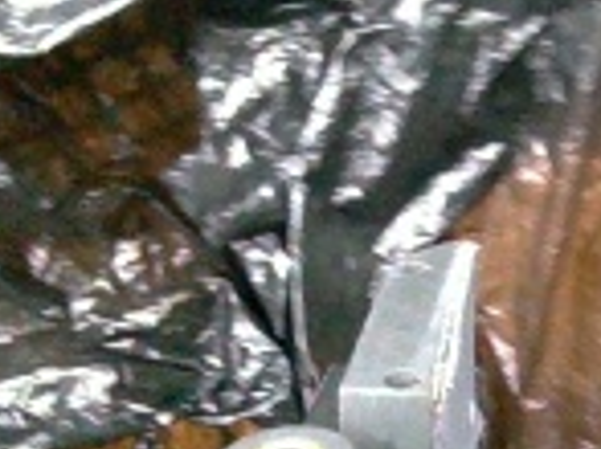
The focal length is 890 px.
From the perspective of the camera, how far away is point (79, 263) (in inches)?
7.78

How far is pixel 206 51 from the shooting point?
168 millimetres

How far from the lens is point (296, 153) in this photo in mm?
163

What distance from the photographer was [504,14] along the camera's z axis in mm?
155

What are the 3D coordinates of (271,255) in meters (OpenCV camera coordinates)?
(-0.004, 0.006, 0.167)

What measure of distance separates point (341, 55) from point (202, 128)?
0.091 feet

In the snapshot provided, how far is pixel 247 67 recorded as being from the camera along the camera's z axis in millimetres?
167

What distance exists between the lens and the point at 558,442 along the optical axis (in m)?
0.19

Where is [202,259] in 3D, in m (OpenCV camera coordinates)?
(-0.020, 0.008, 0.205)

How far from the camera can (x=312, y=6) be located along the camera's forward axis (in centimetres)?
16.3

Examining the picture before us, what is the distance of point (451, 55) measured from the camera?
0.16 m

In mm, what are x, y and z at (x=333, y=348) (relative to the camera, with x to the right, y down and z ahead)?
(6, 23, 168)

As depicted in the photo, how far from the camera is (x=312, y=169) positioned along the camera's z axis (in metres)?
0.16
